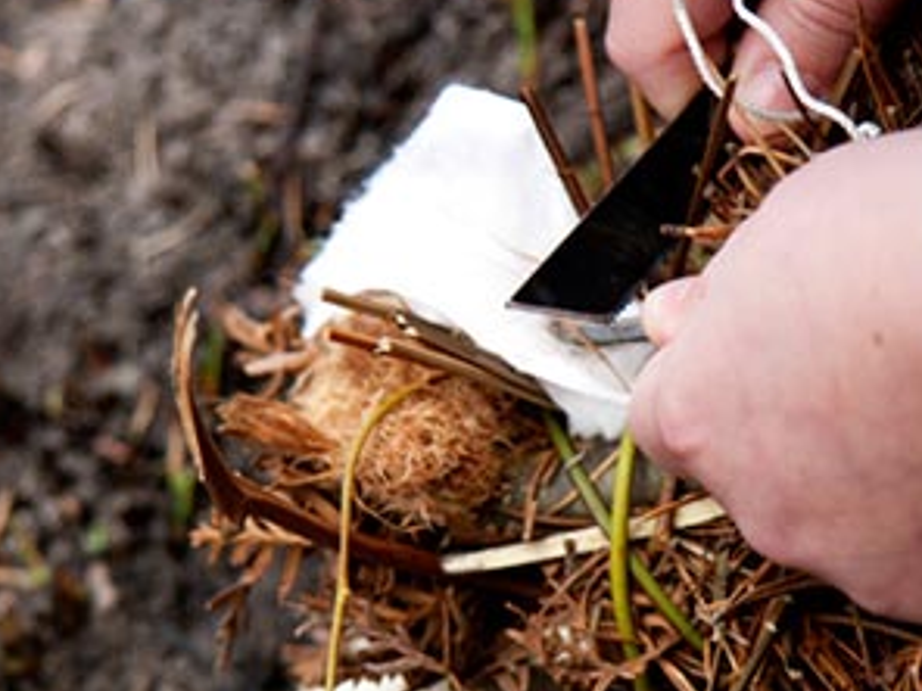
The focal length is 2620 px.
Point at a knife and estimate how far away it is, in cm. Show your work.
Position in the image: (624, 228)
Opposite edges: (556, 315), (714, 98)
Size in pixels = sqrt((714 - 556)**2 + (315 - 98)**2) = 268 px
Real size ~ 5.8 cm
Depth = focal length * real size / size in pixels = 2620 * 5.8 / 268 = 56.7 cm
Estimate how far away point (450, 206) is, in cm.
58.1
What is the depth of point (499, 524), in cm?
58.2
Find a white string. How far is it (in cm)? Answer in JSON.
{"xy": [761, 32], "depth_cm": 56.7}
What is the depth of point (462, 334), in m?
0.575
